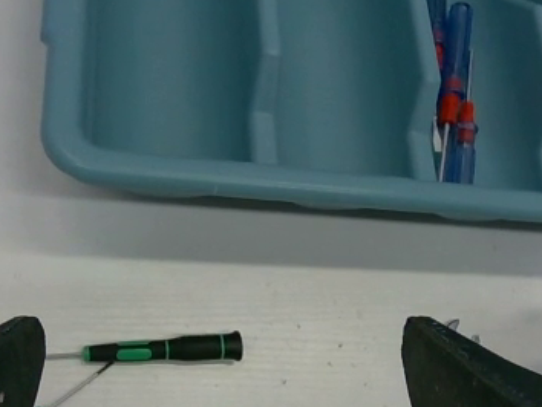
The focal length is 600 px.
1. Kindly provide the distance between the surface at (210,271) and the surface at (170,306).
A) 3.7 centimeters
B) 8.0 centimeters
A) 3.7 centimeters
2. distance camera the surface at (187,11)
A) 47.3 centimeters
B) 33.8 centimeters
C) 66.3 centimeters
A) 47.3 centimeters
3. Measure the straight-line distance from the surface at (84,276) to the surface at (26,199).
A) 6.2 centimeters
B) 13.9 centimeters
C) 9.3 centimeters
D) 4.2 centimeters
A) 6.2 centimeters
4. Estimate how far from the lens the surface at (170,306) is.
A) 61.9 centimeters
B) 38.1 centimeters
B) 38.1 centimeters
